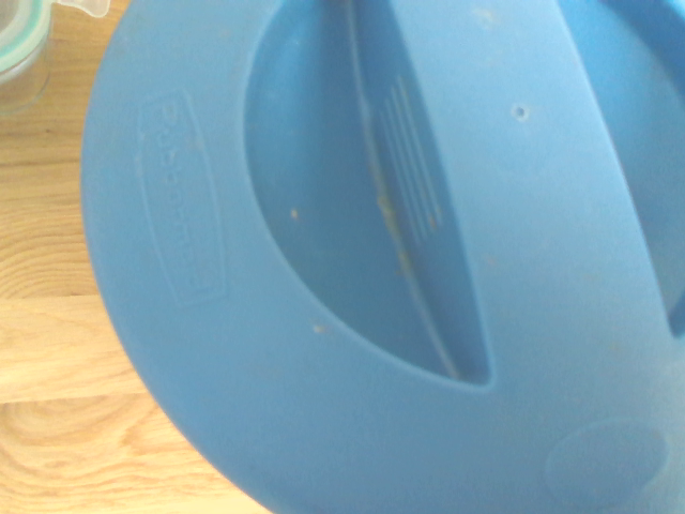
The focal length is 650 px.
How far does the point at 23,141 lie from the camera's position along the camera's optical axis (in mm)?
353

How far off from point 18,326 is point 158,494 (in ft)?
0.35

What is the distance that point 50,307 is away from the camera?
0.33 metres

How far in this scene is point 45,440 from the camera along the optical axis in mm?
312

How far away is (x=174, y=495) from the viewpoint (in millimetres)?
314

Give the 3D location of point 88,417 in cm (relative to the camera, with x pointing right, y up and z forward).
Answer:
(-12.4, -8.1, 31.8)

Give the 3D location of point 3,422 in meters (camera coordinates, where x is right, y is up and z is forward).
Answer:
(-0.162, -0.082, 0.312)

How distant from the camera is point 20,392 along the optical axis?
317 mm

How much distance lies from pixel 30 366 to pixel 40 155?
0.11 metres

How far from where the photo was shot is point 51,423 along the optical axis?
315 millimetres

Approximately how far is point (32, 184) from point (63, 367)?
0.10 metres

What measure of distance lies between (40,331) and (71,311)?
0.02 meters

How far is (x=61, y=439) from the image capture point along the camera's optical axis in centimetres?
31.3

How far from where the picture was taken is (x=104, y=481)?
12.23 inches
